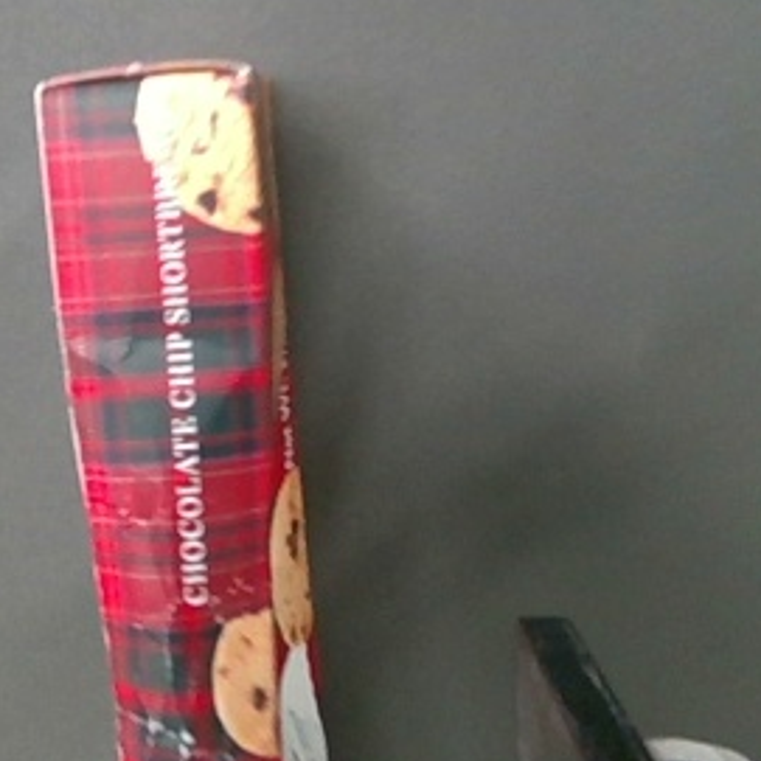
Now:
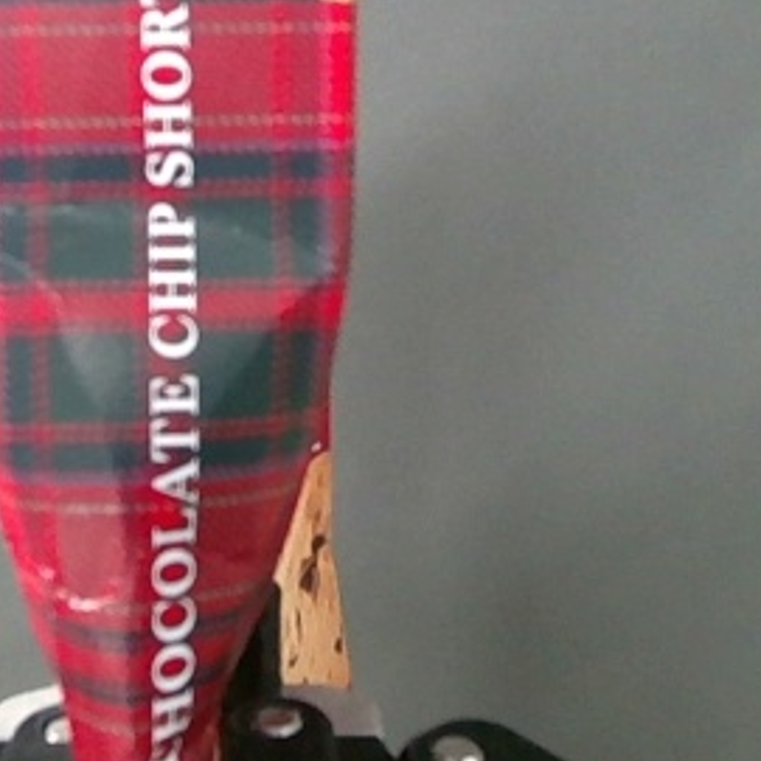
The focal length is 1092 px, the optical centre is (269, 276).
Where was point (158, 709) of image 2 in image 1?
moved
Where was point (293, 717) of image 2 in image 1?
on the gripper
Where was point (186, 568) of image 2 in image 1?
moved
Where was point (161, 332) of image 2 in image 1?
moved
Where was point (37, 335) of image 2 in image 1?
moved
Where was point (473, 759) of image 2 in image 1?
on the gripper
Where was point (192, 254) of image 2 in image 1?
moved
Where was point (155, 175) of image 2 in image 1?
moved
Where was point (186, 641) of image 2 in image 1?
moved
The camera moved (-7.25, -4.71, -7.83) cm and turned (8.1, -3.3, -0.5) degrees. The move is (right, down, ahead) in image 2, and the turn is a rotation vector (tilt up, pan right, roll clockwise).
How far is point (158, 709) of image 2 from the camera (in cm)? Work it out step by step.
Match in image 1: it moved, so can't triangulate
Depth: about 10.5 cm
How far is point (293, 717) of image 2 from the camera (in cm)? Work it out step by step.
Match in image 1: it moves with the camera, so can't triangulate
Depth: about 11.7 cm
